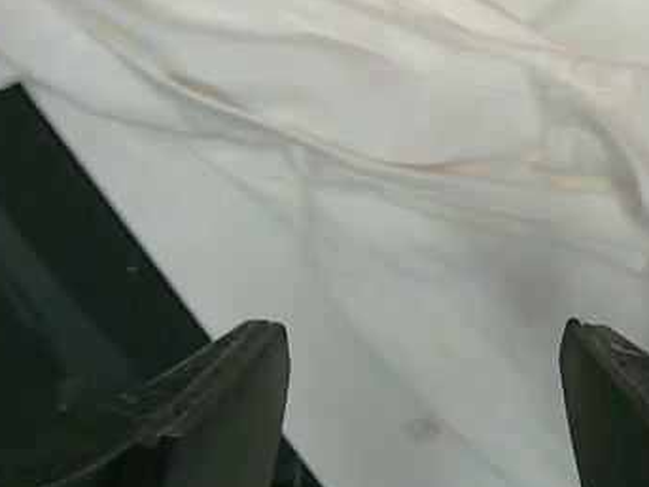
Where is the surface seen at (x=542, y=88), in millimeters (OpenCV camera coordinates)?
(65, -47, 218)

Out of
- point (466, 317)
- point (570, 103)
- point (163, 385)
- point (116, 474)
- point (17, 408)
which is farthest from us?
point (17, 408)

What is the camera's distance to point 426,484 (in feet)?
1.09

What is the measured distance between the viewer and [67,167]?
32.0 cm

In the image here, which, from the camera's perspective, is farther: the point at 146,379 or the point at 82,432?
the point at 146,379

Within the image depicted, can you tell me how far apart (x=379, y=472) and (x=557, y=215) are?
16.1 centimetres

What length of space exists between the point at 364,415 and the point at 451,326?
0.249ft

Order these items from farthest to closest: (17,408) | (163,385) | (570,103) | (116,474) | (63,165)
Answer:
(17,408), (63,165), (570,103), (163,385), (116,474)

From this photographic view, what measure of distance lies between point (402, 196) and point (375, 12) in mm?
57

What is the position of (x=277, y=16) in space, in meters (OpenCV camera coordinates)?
(-0.013, -0.067, 0.221)

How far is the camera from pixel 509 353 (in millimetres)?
281

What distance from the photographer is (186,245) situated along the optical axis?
32.0 cm

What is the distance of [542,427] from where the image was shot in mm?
311

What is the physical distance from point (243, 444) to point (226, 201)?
0.20 metres

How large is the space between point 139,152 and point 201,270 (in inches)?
2.12

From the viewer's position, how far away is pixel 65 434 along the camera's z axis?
9.2cm

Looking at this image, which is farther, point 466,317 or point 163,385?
point 466,317

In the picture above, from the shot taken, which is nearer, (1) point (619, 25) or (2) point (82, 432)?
(2) point (82, 432)

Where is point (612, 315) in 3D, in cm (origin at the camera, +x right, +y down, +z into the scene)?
(9.8, 2.5, 24.4)

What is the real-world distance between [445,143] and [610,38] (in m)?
0.07

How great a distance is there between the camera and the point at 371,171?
0.753ft

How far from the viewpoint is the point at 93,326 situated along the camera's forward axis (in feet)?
1.11

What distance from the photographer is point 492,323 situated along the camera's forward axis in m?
0.27
